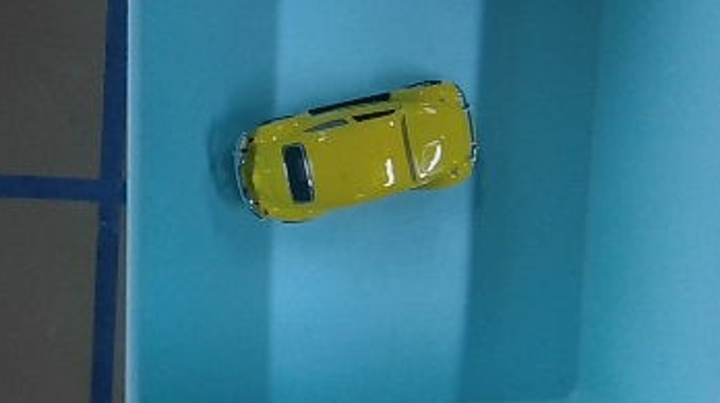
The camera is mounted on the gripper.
Give your best guess for how wide the yellow beetle car seen at [346, 153] is. 4.5 centimeters
Please, the length of the yellow beetle car seen at [346, 153]? 10.5 centimeters
